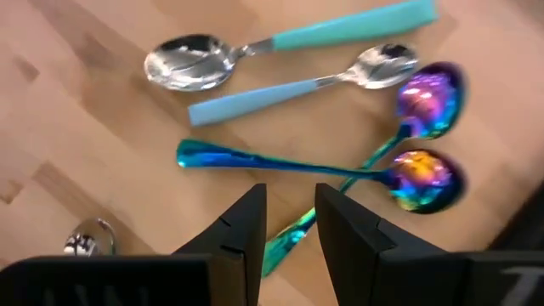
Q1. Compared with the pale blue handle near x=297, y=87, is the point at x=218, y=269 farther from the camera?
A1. No.

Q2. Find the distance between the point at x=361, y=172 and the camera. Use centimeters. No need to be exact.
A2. 19

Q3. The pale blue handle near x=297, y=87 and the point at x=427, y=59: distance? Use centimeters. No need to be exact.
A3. 9

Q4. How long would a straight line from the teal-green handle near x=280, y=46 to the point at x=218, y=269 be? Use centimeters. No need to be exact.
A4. 18

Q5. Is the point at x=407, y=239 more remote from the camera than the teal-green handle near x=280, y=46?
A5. No.

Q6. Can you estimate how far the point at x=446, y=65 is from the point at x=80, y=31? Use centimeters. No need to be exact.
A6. 26

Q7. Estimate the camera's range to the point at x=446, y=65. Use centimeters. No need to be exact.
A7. 19

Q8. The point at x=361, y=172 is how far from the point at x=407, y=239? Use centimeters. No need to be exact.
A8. 13

